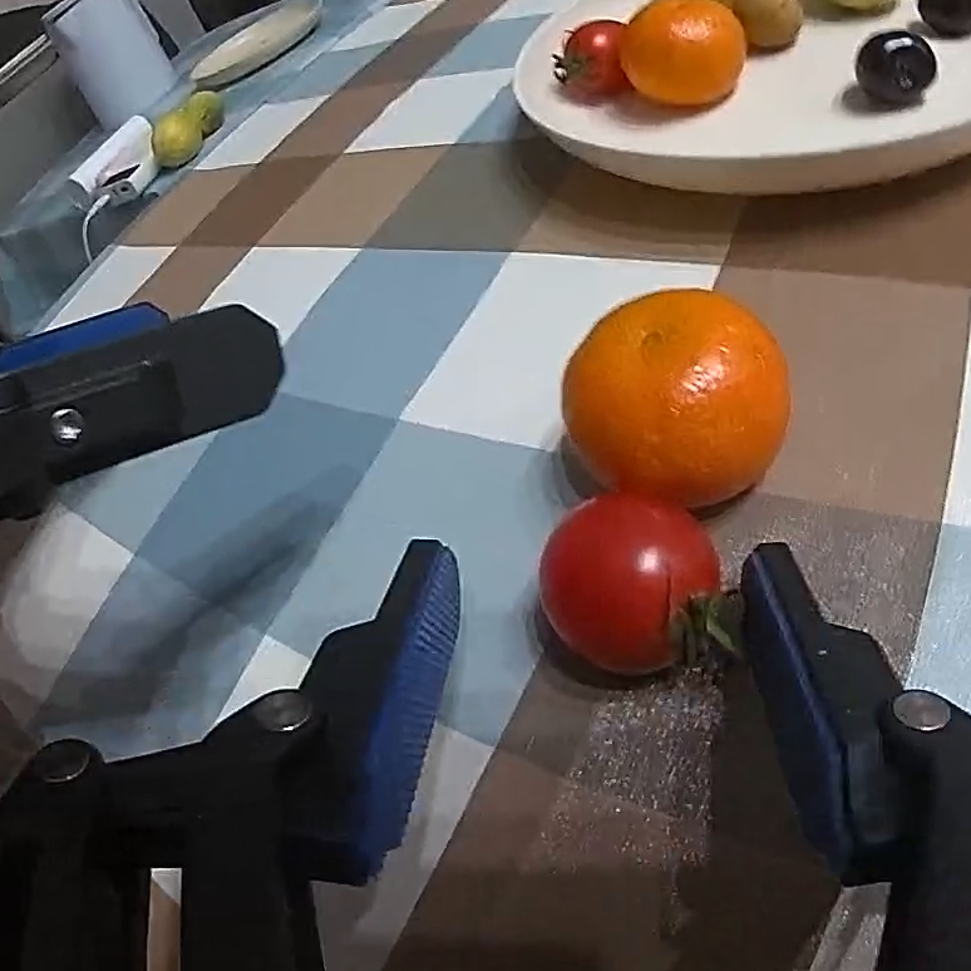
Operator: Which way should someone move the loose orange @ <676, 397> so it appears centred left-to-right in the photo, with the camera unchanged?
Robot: left
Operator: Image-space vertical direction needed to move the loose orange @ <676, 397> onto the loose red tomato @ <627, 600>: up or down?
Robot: down
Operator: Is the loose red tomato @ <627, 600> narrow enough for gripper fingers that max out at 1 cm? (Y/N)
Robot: N
